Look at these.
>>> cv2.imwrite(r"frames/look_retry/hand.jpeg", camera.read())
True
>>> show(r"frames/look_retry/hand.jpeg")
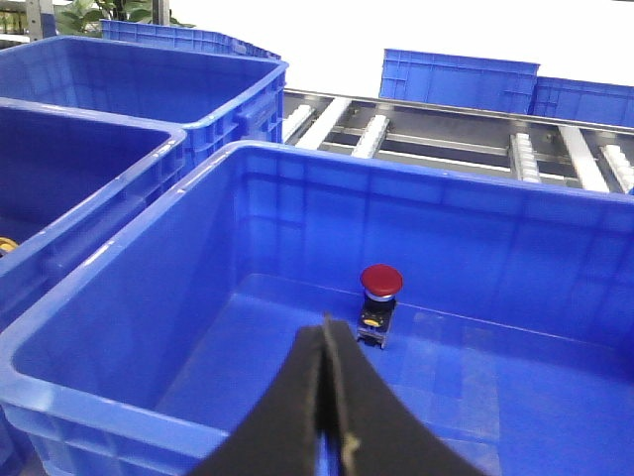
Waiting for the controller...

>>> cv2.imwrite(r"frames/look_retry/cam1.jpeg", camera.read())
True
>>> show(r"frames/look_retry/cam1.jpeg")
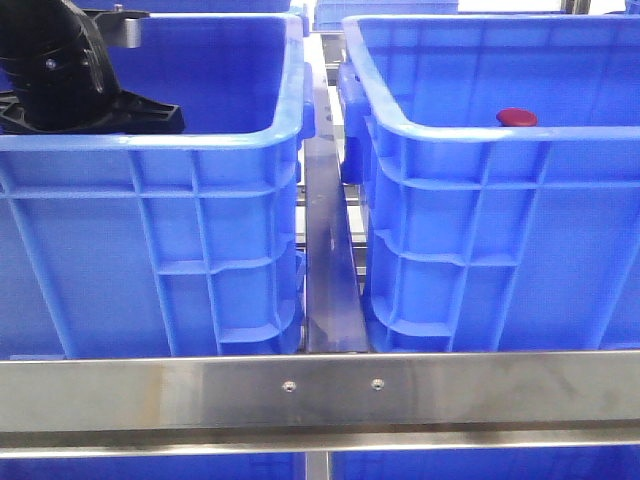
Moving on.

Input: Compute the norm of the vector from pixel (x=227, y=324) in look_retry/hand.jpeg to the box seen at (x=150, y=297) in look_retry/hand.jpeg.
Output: About 12.7 centimeters
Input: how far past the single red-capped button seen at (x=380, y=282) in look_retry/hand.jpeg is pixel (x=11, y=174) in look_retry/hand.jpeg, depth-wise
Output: About 13.8 centimeters
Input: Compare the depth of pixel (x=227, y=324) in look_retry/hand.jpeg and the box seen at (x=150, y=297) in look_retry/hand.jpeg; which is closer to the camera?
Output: The box seen at (x=150, y=297) in look_retry/hand.jpeg
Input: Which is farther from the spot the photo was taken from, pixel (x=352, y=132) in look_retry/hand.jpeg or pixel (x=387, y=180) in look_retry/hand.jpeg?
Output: Pixel (x=352, y=132) in look_retry/hand.jpeg
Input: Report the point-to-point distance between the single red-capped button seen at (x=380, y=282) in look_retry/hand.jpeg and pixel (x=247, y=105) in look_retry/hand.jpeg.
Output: About 28.4 centimeters
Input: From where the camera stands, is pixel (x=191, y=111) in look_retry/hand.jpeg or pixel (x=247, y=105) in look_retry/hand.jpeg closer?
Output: Pixel (x=247, y=105) in look_retry/hand.jpeg
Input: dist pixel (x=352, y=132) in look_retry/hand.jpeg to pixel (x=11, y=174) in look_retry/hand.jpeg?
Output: About 74.0 centimeters
